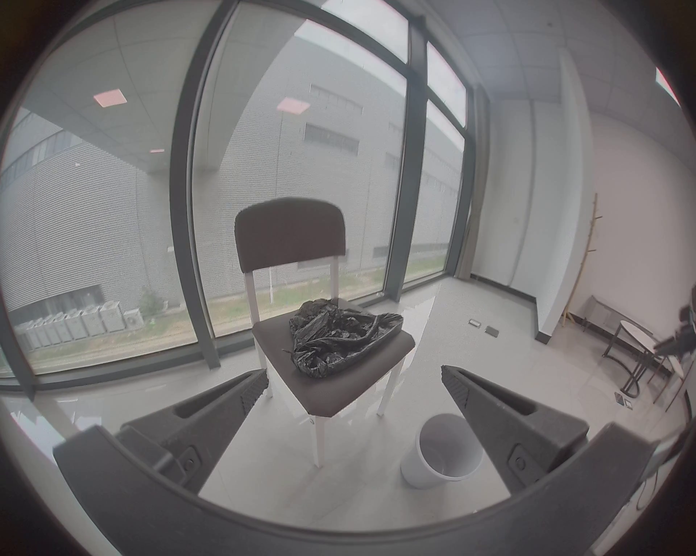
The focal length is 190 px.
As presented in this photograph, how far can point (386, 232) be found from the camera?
60.80 inches

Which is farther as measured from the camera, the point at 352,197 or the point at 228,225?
the point at 352,197

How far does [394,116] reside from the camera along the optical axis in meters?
1.168

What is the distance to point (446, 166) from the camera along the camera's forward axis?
1856mm

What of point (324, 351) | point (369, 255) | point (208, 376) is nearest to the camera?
point (324, 351)

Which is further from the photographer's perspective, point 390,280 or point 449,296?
point 449,296

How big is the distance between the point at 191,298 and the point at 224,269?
24.3cm

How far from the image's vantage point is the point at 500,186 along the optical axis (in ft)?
6.670

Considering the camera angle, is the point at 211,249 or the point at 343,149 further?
the point at 343,149

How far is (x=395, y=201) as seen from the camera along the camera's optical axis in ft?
4.887

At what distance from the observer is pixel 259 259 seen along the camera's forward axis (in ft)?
1.625

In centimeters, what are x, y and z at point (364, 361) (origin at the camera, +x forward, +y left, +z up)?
(42.8, -4.1, -19.9)

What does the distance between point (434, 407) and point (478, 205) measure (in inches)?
103.09

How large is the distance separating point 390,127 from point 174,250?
1578mm

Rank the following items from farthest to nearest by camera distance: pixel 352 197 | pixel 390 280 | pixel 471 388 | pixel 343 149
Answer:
pixel 390 280 > pixel 352 197 > pixel 343 149 > pixel 471 388

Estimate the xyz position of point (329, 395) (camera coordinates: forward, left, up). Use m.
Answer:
(0.333, 0.035, -0.229)

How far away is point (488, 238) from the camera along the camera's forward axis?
2350 mm

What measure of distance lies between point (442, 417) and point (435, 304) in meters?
1.401

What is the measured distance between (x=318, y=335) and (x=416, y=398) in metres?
0.684

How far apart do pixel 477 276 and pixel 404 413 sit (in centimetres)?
266.5

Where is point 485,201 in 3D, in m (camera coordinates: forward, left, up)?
(2.243, -2.028, 1.149)

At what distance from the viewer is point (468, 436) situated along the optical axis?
0.430 metres

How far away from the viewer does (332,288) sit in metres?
0.772
